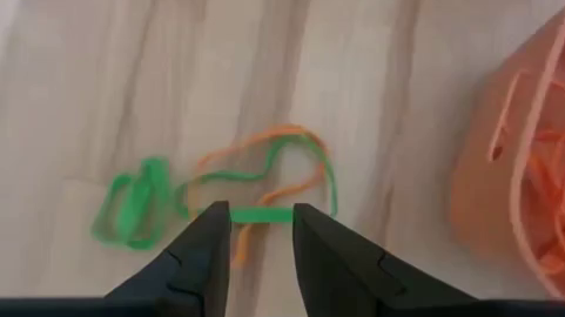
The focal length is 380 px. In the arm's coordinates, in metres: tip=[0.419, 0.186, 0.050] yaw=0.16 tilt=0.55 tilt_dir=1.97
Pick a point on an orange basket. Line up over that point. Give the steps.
Orange basket: pixel (505, 228)
Spot straight below the gripper: (268, 218)
Offset right in the picture ≈ 0.070 m
Offset up in the picture ≈ -0.003 m
Picture right, in the arm's axes = (cos(yaw), sin(yaw)) = (cos(0.16), sin(0.16)) = (0.987, 0.159)
Picture up, in the arm's axes = (-sin(yaw), cos(yaw)) = (-0.159, 0.987)
Move = offset right × picture right + offset up × picture up = 0.070 × (0.987, 0.159) + (-0.003) × (-0.159, 0.987) = (0.070, 0.008) m
Target = tip + move = (0.419, 0.186) + (0.070, 0.008) = (0.489, 0.194) m
Length of the move = √(0.070² + 0.008²) = 0.070 m
Lined up before the move (within 0.02 m)? 0.070 ≥ 0.02, so no
